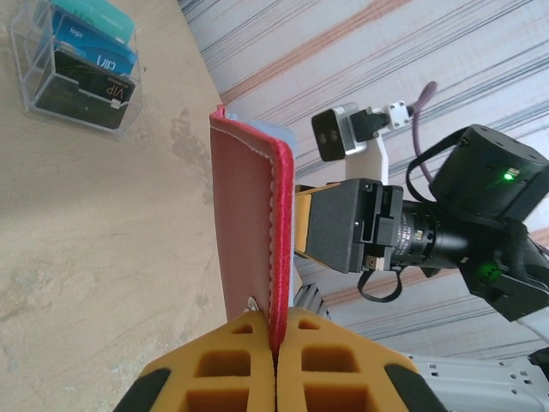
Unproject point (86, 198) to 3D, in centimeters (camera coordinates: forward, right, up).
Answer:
(32.4, -18.0, 0.5)

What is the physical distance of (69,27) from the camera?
0.310 metres

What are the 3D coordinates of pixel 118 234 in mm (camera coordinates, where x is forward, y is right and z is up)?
(342, -156, -32)

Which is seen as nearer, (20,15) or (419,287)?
(20,15)

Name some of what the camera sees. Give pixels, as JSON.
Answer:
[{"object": "clear stand", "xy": [33, 86]}]

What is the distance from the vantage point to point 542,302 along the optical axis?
26.1cm

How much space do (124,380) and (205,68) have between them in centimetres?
58.8

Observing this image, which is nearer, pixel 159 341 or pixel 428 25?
pixel 159 341

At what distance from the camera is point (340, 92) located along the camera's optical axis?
0.682 m

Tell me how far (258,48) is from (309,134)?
0.707 feet

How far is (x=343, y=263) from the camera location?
20.8cm

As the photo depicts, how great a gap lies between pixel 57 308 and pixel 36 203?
8.9 cm

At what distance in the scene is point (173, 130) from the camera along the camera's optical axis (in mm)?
500

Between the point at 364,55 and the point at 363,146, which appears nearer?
the point at 363,146

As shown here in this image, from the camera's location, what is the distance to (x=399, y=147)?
0.662m

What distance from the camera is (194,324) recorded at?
38.9 cm

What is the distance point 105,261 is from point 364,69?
0.583 metres

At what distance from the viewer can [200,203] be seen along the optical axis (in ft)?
1.610
